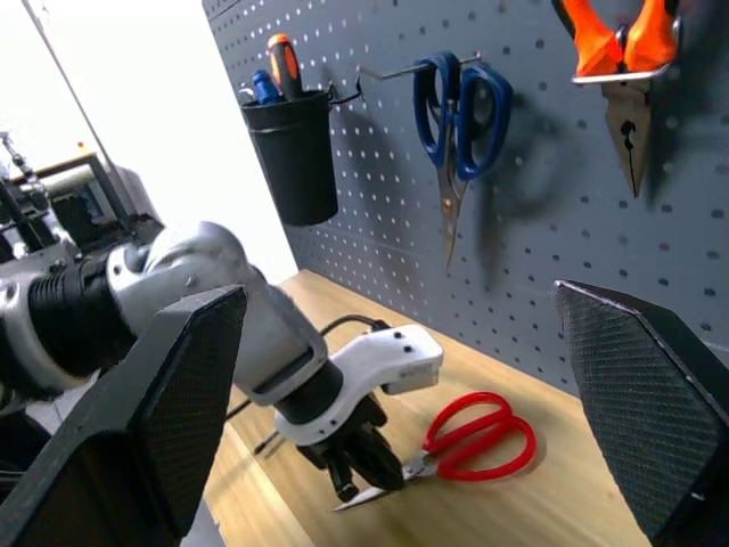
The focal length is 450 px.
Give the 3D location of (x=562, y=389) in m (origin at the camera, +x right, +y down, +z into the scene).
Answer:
(0.177, 0.100, 0.390)

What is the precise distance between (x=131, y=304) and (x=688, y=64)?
302 mm

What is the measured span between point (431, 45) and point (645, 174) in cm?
17.2

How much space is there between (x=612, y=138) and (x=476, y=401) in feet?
0.832

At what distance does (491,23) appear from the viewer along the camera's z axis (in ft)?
0.918

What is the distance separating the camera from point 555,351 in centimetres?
37.7

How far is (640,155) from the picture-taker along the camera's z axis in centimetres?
23.4

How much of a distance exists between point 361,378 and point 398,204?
0.204 m

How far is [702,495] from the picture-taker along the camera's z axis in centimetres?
6.2

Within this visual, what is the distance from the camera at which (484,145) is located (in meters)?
0.307

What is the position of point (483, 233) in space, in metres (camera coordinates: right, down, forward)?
(0.105, -0.034, 0.376)

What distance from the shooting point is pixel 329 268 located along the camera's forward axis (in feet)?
2.232

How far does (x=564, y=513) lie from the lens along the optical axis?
30.1 cm

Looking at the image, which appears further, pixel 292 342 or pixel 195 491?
pixel 292 342

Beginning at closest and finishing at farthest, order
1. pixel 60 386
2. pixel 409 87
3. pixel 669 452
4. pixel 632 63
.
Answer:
pixel 669 452 < pixel 632 63 < pixel 60 386 < pixel 409 87

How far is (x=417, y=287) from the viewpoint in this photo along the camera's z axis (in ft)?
1.647

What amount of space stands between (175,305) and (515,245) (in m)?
0.312

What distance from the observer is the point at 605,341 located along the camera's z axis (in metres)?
0.084

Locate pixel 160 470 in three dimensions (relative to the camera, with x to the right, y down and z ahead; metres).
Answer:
(-0.028, 0.028, 0.063)

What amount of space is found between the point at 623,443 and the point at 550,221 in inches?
10.32

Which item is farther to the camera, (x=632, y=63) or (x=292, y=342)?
(x=292, y=342)

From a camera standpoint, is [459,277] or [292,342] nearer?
[292,342]

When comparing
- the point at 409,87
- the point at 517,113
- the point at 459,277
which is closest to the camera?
the point at 517,113
